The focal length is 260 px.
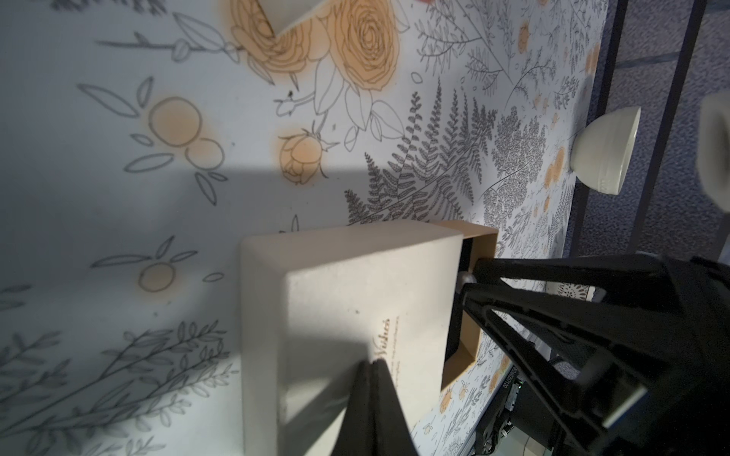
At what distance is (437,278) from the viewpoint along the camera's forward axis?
0.11 meters

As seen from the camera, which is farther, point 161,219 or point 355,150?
point 355,150

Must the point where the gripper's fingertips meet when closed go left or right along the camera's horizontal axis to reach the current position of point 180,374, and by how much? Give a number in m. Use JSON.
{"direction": "left", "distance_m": 0.062}

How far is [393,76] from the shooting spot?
0.401 feet

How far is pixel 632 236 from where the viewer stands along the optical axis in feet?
1.57

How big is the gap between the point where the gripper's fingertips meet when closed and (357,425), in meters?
0.03

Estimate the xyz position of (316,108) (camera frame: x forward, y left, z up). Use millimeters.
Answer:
(99, 19, 42)

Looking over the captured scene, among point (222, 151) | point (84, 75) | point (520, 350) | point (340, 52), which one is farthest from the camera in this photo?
point (520, 350)

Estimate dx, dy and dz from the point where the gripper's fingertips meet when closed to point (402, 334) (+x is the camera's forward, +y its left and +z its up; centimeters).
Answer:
(0.8, -1.4, 1.0)

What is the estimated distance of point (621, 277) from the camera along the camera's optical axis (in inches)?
4.78

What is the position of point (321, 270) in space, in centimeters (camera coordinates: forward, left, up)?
(7.1, 1.3, -1.2)

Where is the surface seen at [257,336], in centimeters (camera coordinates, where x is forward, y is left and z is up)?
(8.1, 3.5, -3.3)

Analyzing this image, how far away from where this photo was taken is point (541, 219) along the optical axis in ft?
1.17

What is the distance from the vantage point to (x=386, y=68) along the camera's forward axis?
11.8 cm

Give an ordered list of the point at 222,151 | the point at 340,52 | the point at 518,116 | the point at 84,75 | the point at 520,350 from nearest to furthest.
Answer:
1. the point at 84,75
2. the point at 222,151
3. the point at 340,52
4. the point at 520,350
5. the point at 518,116

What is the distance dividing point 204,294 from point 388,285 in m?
0.06

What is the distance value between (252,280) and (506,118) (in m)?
0.23

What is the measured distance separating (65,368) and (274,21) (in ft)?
0.35

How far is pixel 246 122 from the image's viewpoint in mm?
83

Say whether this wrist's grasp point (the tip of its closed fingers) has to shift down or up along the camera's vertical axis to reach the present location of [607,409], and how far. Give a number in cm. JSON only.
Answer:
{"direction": "down", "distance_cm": 1.8}

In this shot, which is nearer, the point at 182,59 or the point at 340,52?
the point at 182,59

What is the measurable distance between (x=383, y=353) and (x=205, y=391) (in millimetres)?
65

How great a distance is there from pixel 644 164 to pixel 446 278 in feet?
1.85

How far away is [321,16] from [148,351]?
0.12 meters

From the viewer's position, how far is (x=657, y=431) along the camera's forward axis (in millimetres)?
89

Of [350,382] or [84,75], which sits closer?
[84,75]

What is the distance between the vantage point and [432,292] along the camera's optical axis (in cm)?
11.2
